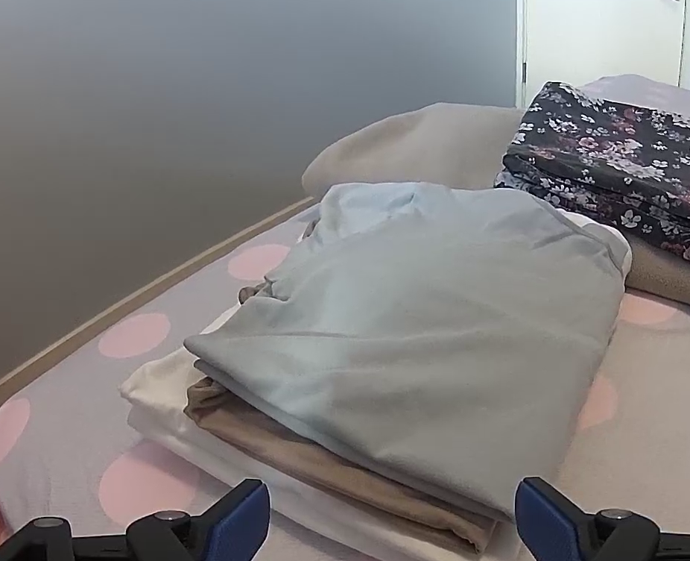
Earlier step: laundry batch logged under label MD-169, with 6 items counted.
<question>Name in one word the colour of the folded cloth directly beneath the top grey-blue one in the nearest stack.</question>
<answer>Brown</answer>
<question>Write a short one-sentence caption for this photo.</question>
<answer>Stacks of folded fabric sit on a bed in front of a gripper.</answer>
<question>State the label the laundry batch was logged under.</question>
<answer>MD-169</answer>
<question>Please report the distance between the lens and the dark floral garment seen at [624, 171].</question>
<answer>That's 48.5 centimeters.</answer>
<question>Taking 60 centimeters as the threshold, is the pale blue garment seen at [422, 336] beyond it from the camera?</question>
<answer>No.</answer>
<question>For the log: distance between the dark floral garment seen at [624, 171] and the pale blue garment seen at [422, 336]?</question>
<answer>Roughly 32.0 centimeters.</answer>
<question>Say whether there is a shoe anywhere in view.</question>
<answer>No, there isn't.</answer>
